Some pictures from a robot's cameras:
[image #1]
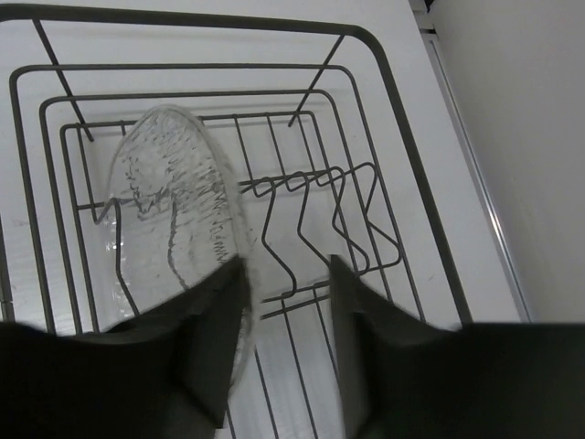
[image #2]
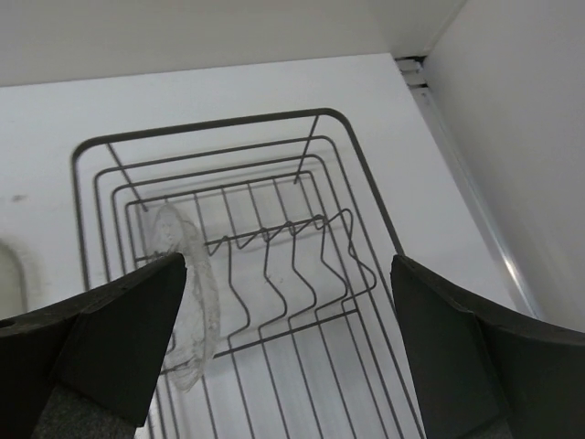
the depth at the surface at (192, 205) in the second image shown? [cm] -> 40.6 cm
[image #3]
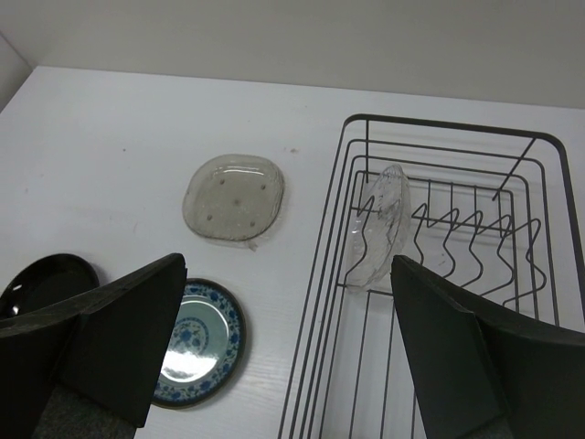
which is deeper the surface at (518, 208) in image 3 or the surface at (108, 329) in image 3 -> the surface at (518, 208) in image 3
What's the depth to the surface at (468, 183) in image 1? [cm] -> 44.1 cm
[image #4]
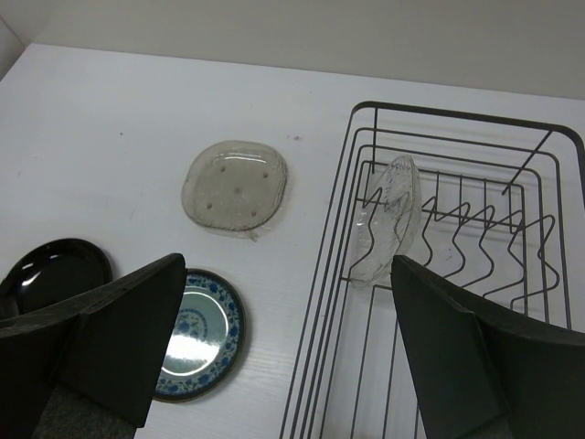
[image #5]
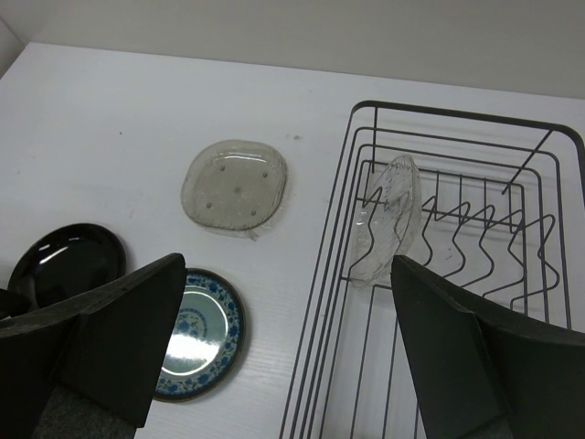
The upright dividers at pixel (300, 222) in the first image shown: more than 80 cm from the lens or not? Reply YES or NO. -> NO
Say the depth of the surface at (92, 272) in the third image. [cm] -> 48.7 cm
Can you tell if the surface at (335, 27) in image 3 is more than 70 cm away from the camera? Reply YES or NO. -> NO
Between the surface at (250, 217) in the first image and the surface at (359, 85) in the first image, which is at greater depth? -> the surface at (359, 85) in the first image
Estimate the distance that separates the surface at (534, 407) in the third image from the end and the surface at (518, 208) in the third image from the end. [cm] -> 49.8 cm
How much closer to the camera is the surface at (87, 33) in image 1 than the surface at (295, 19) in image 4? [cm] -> 23.2 cm
